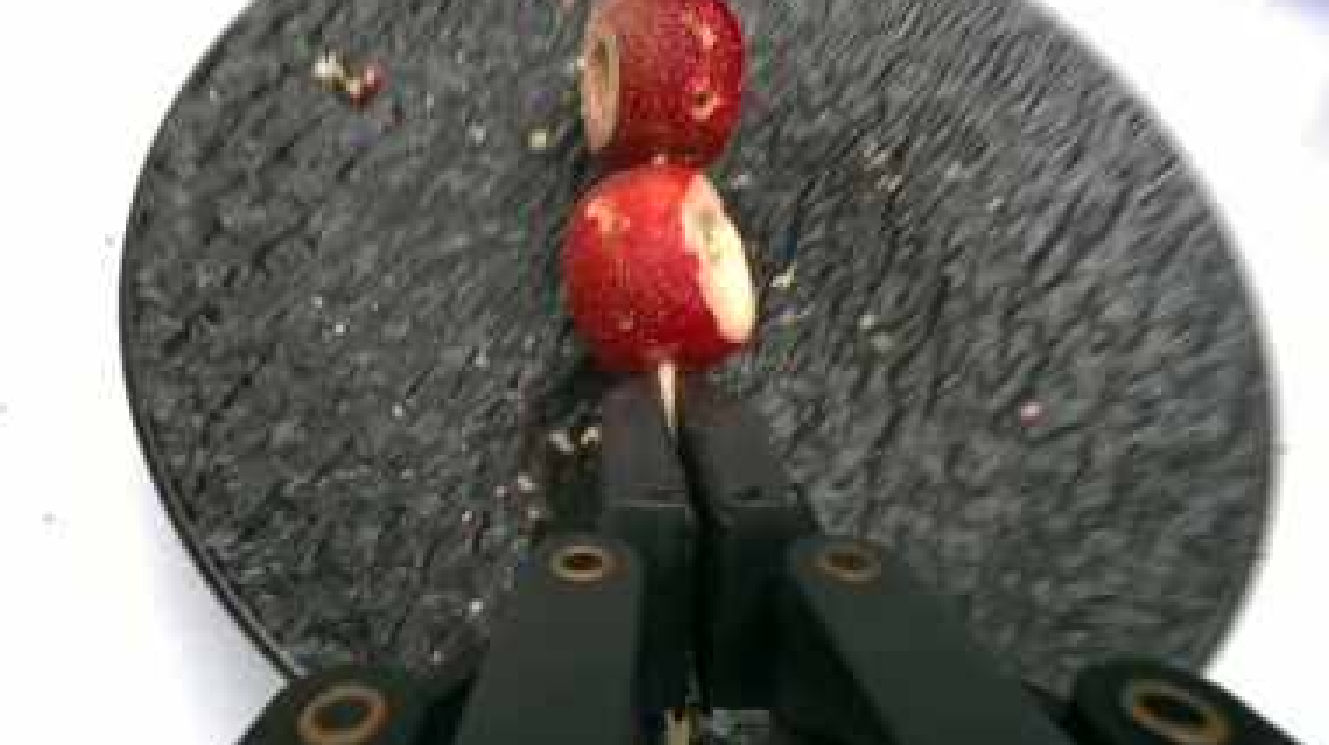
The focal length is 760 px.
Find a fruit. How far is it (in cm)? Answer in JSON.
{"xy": [655, 281], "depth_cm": 9.9}
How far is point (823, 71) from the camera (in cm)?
17.5
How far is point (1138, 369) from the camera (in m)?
0.144
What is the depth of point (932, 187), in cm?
16.6
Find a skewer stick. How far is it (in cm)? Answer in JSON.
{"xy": [676, 722], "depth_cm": 8.6}
